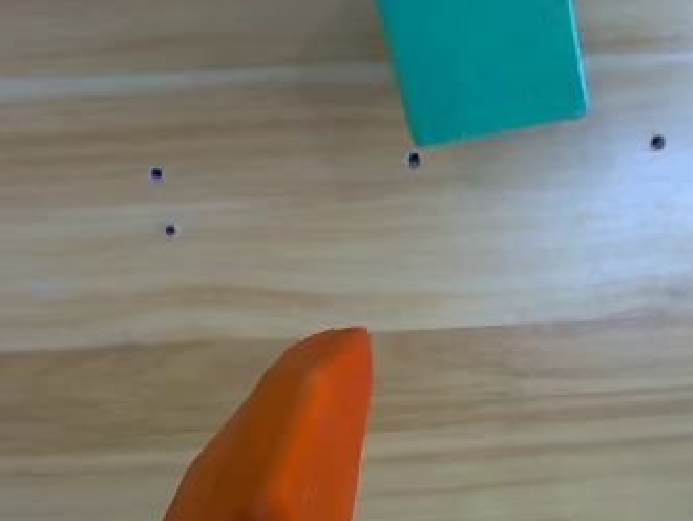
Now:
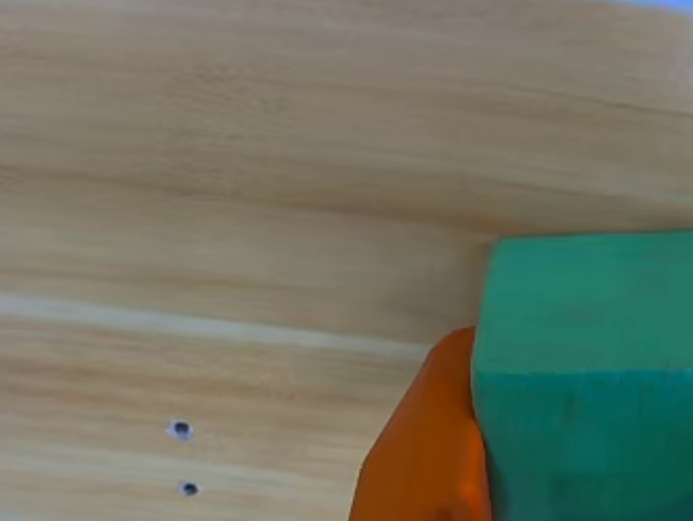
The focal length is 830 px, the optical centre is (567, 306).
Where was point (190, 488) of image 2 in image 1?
[169, 230]
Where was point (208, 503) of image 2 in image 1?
[189, 241]
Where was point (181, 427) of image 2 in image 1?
[156, 173]
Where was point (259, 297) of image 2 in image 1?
[197, 47]
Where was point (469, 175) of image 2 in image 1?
out of view
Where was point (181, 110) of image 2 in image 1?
out of view
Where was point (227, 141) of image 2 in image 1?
out of view
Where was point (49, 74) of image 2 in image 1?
out of view
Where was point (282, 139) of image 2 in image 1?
out of view
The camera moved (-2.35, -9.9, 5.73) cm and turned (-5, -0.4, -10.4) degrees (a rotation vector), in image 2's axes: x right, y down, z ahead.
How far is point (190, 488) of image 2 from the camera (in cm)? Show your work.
In image 1: (169, 230)
Lens distortion: small
With the camera's turn undone = (169, 230) rotated by (5, 0.4, 10.4) degrees = (197, 86)
Shift in y = 86 - 488 = -402 px
Pixels from centre = 86 - 306 = -220 px
Depth = (focal length * move down - pixels from centre * move ahead) / shift = (830 * (-9.9) - (-220) * 5.73) / (-402) = (-8217 - (-1260.6)) / (-402) = -6956.4 / (-402) = 17.3 cm
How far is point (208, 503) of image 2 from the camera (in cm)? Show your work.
In image 1: (189, 241)
Lens distortion: small
With the camera's turn undone = (189, 241) rotated by (5, 0.4, 10.4) degrees = (215, 100)
Shift in y = 100 - 503 = -403 px
Pixels from centre = 100 - 306 = -206 px
Depth = (focal length * move down - pixels from centre * move ahead) / shift = (830 * (-9.9) - (-206) * 5.73) / (-403) = (-8217 - (-1180.38)) / (-403) = -7036.62 / (-403) = 17.5 cm
